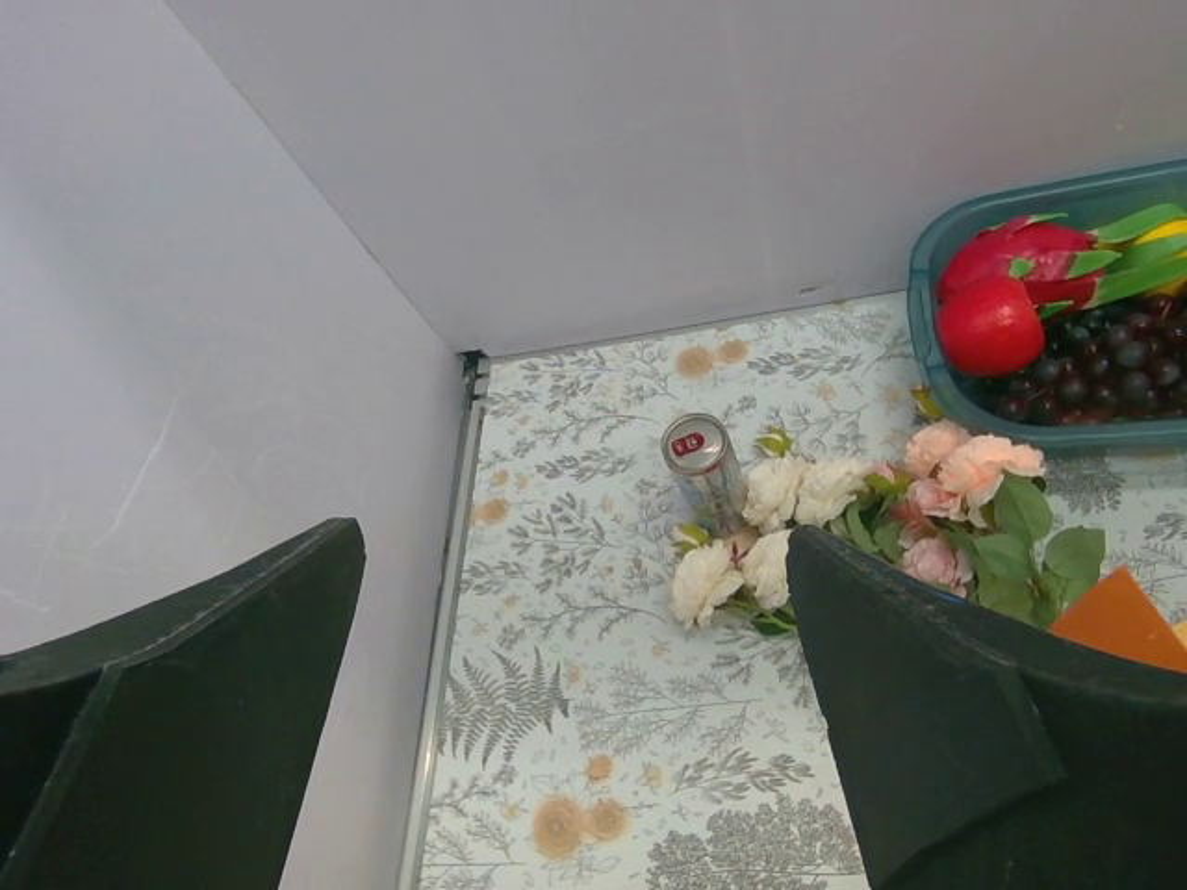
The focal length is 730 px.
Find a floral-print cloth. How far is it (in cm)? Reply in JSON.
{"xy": [624, 751], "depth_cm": 59.2}
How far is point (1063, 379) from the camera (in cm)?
54.8
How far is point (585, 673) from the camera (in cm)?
63.4
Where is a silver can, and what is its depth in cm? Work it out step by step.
Position in the image: (698, 453)
Opposite edges: (680, 488), (737, 460)
Size in the image = √((737 − 680)² + (488 − 460)²) = 64 px
Actual size ≈ 4.9 cm
Distance = focal length × actual size ÷ size in the image = 730 × 4.9 ÷ 64 = 55.9 cm
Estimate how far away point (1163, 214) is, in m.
0.584
